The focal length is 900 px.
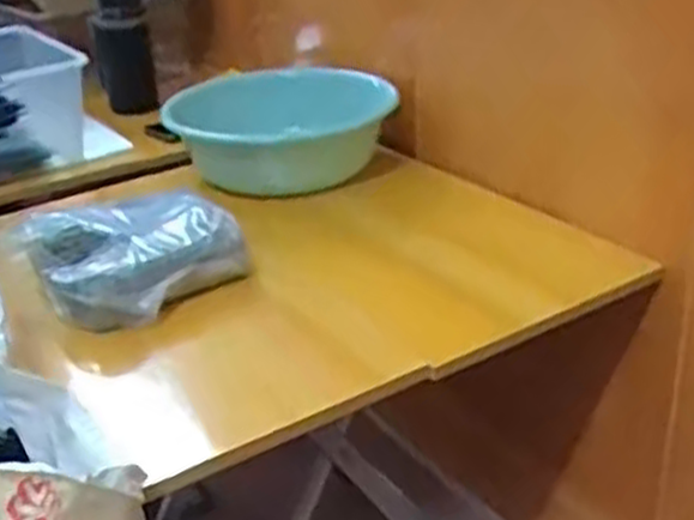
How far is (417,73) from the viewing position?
1364 mm

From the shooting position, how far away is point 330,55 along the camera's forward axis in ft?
8.19

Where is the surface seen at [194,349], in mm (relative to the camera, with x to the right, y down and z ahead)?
(-153, 89, 900)

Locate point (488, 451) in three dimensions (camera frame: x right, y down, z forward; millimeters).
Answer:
(176, 238, 1130)

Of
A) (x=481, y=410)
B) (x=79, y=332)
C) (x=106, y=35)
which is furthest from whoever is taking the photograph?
(x=106, y=35)

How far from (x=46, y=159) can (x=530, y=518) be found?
0.84 metres

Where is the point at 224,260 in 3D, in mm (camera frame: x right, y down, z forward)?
(-132, 1, 972)

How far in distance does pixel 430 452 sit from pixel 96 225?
1.583 ft

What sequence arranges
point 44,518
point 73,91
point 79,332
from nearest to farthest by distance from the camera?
point 44,518 < point 79,332 < point 73,91

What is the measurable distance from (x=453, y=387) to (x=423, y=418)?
53 mm

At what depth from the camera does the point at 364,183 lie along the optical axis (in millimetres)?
1185

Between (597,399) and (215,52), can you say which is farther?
(215,52)

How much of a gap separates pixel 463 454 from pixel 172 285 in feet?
1.45

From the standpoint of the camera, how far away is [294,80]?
1.33 metres

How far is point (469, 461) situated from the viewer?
3.718 feet

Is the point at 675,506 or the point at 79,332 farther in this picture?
the point at 675,506

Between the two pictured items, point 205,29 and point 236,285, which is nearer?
point 236,285

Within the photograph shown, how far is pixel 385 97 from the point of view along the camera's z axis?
126.5cm

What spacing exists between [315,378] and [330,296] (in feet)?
0.36

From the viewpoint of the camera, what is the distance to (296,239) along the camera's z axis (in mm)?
1074

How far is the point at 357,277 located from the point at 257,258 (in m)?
0.12

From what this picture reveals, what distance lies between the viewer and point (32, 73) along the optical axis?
47.74 inches

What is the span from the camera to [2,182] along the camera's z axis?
1.21m
